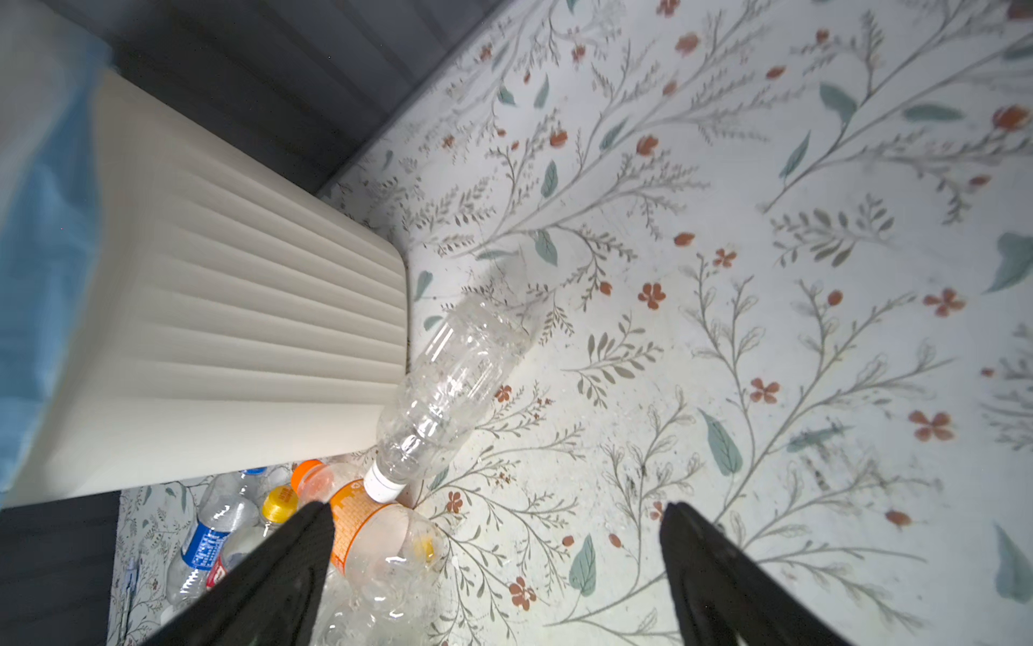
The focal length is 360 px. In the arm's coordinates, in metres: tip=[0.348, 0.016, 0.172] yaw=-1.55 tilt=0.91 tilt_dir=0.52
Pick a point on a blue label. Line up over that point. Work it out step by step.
Blue label: at (206, 543)
Going straight down, the gripper lands at: (627, 469)
Offset right in the image ≈ -0.409 m
Offset up in the image ≈ -0.078 m
Image right, in the arm's axes = (cos(yaw), sin(yaw)) = (cos(-1.55), sin(-1.55)) = (0.021, -1.000)
Image up, in the arm's axes = (-sin(yaw), cos(yaw)) = (1.000, 0.021)
Move = offset right × image right + offset up × image up = -0.409 × (0.021, -1.000) + (-0.078) × (1.000, 0.021) = (-0.087, 0.407) m
Target = tip + move = (0.348, 0.016) + (-0.087, 0.407) = (0.261, 0.423) m
Length of the move = √((-0.087)² + 0.407²) = 0.416 m
Lined up already (within 0.02 m)? 0.416 ≥ 0.02, so no
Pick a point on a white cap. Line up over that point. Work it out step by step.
White cap: at (382, 490)
Going straight down, the gripper lands at: (627, 469)
Offset right in the image ≈ -0.169 m
Offset up in the image ≈ -0.016 m
Image right, in the arm's axes = (cos(yaw), sin(yaw)) = (cos(-1.55), sin(-1.55)) = (0.021, -1.000)
Image up, in the arm's axes = (-sin(yaw), cos(yaw)) = (1.000, 0.021)
Move = offset right × image right + offset up × image up = -0.169 × (0.021, -1.000) + (-0.016) × (1.000, 0.021) = (-0.020, 0.169) m
Target = tip + move = (0.348, 0.016) + (-0.020, 0.169) = (0.328, 0.185) m
Length of the move = √((-0.020)² + 0.169²) = 0.170 m
Lined up already (within 0.02 m)? 0.170 ≥ 0.02, so no
